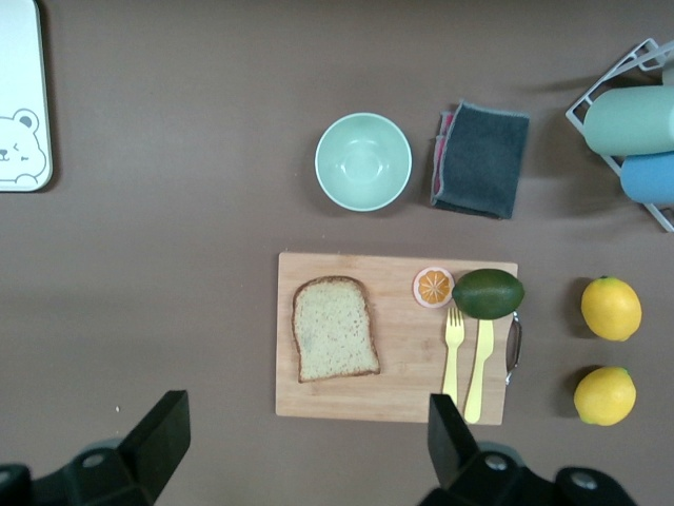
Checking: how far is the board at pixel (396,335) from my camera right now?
57.4 cm
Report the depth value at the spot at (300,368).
58.2 cm
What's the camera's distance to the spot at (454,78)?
54.6 cm
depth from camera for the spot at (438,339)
57.3 cm
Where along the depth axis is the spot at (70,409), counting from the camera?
60.7 cm
